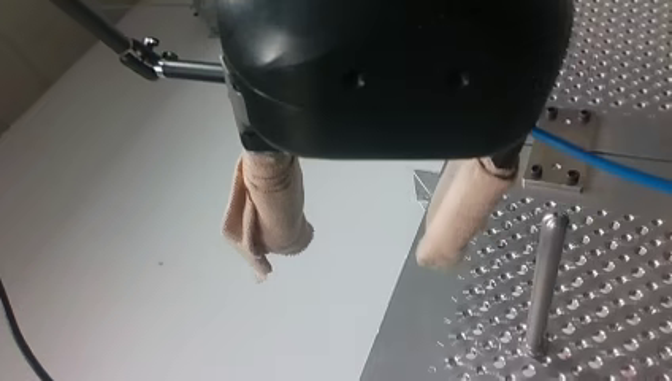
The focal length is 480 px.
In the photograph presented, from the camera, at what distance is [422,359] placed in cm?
36.2

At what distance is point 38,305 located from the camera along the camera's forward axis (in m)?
1.405

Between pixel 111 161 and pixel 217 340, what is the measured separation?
0.924m

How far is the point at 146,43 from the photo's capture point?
78.9cm

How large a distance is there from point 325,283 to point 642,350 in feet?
2.963

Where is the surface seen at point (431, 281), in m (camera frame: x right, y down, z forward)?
(0.075, 0.063, 0.400)

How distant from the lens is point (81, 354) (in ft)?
4.106

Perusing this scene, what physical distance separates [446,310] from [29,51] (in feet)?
7.746

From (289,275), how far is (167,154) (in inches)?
29.40

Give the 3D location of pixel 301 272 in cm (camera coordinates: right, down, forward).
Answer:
(-10.2, 17.1, 123.5)

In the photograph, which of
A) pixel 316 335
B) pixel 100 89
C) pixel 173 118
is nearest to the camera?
pixel 316 335

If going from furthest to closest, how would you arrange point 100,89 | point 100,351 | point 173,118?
point 100,89, point 173,118, point 100,351

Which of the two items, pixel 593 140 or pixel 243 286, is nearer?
pixel 593 140

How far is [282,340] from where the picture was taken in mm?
1126

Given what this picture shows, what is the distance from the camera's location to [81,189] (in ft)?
5.540

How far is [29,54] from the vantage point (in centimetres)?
209.8

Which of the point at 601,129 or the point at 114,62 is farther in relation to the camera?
the point at 114,62

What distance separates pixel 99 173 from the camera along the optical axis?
5.638 feet

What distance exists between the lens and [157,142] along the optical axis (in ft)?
5.733

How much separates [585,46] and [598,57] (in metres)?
0.024

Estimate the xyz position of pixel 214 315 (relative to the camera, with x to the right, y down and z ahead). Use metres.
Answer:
(-0.321, 0.277, 1.220)

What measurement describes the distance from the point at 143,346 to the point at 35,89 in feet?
5.079

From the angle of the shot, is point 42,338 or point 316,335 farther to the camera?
point 42,338
